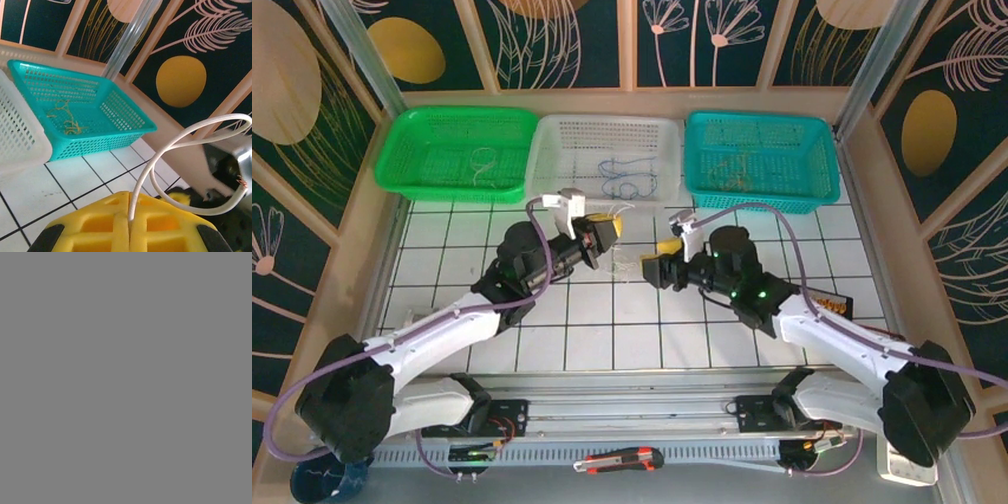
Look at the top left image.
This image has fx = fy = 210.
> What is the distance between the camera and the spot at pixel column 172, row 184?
62.0 centimetres
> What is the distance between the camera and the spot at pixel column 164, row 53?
74.1 centimetres
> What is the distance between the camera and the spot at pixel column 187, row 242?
5.8 centimetres
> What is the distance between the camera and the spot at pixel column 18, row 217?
31.2 centimetres
